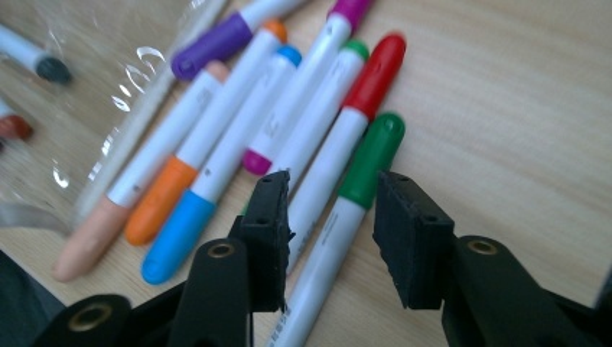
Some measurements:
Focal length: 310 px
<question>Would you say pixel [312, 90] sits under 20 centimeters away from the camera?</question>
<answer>yes</answer>
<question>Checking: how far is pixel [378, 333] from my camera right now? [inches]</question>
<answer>5.5 inches</answer>
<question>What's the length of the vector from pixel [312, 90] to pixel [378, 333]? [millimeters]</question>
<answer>117 millimeters</answer>
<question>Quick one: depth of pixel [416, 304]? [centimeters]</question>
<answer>7.6 centimeters</answer>
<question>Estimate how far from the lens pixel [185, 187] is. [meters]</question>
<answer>0.153 meters</answer>
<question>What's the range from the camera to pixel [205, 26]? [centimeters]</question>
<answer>17.9 centimeters</answer>
